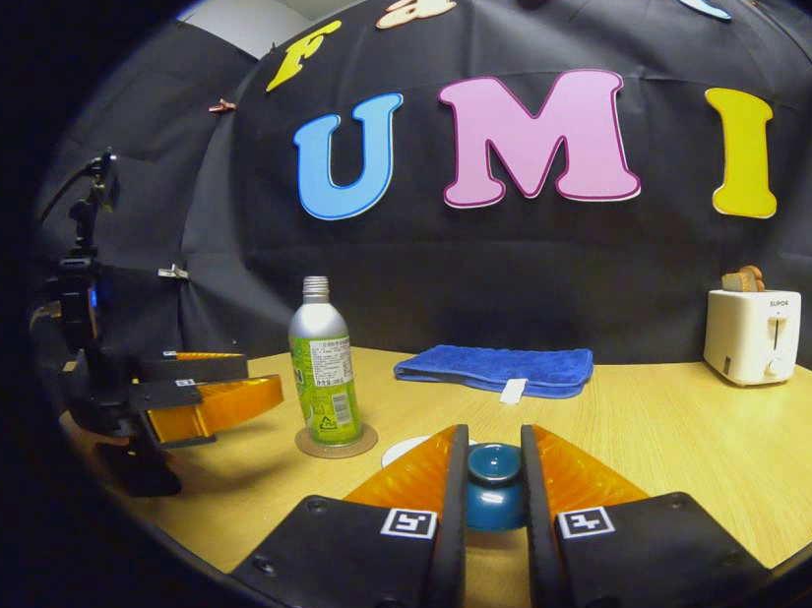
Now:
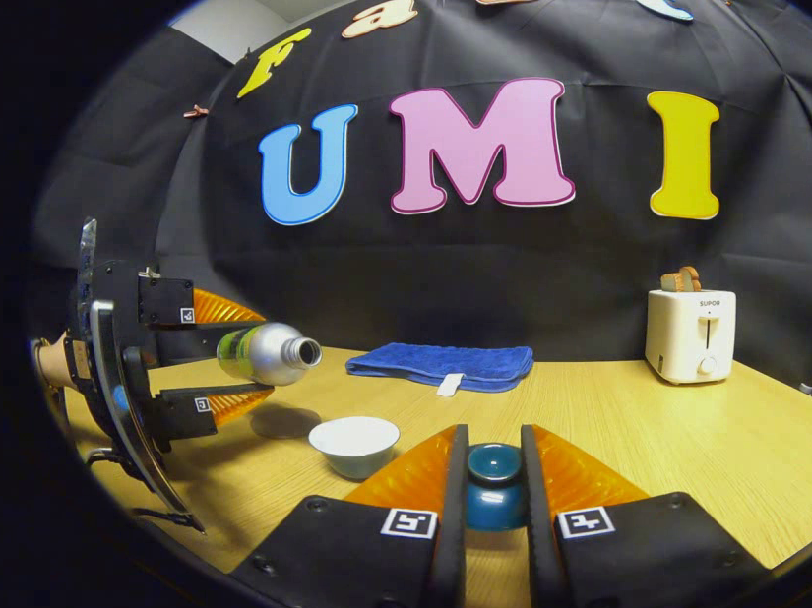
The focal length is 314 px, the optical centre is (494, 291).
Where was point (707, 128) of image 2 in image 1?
[762, 126]
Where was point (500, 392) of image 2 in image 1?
[567, 397]
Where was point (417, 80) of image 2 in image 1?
[466, 69]
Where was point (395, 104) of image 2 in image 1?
[444, 93]
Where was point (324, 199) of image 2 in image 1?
[369, 191]
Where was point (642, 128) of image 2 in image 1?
[702, 124]
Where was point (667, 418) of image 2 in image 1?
[733, 421]
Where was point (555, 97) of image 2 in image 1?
[614, 90]
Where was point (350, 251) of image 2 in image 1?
[398, 247]
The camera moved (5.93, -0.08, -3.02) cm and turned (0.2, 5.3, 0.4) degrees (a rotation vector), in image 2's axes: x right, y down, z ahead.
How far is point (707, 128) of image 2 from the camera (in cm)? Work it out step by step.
Same point in image 1: (762, 126)
Lens distortion: too large to triangulate
Depth: about 41.4 cm
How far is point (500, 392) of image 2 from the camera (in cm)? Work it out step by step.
Same point in image 1: (567, 397)
Lens distortion: too large to triangulate
Depth: about 47.3 cm
